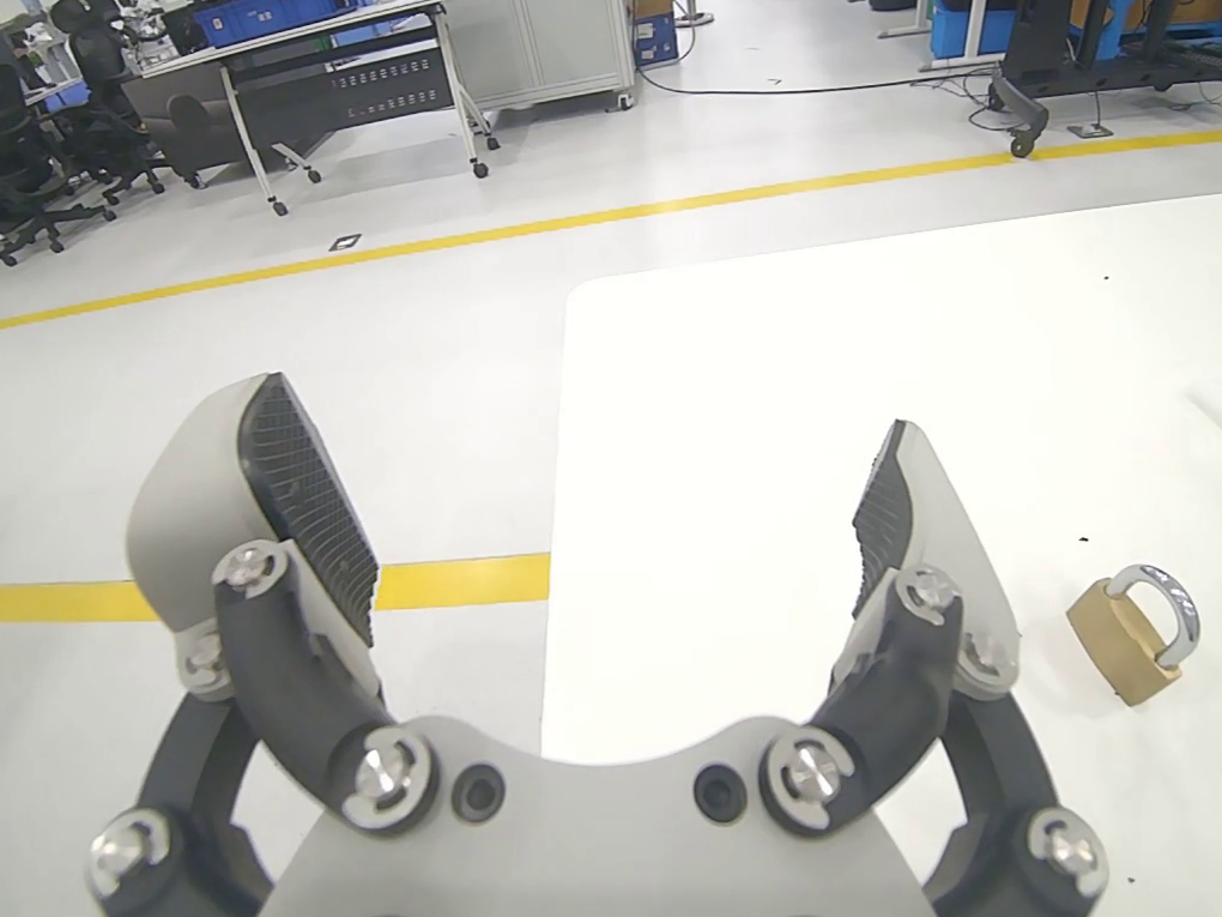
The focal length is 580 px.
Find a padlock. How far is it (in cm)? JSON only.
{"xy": [1131, 641], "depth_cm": 22.3}
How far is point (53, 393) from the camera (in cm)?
200.1
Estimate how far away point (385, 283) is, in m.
2.095
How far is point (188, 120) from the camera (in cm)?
308.3
